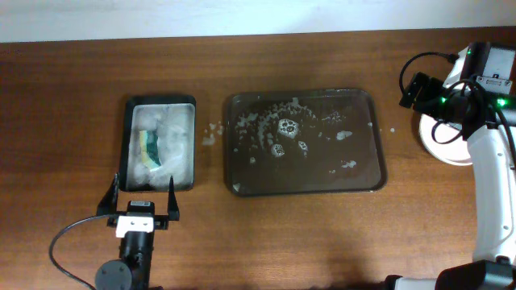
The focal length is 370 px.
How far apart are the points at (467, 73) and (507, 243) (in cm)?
27.4
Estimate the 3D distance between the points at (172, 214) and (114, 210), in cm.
11.4
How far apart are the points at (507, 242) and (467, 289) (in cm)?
7.0
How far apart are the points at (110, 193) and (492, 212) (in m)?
0.60
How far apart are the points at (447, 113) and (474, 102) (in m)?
0.11
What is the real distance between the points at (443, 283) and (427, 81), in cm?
35.4
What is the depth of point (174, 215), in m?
0.69
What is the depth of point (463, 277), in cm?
43.3
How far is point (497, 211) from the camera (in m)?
0.43
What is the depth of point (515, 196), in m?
0.43
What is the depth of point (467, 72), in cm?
56.7
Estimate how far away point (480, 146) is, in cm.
48.5
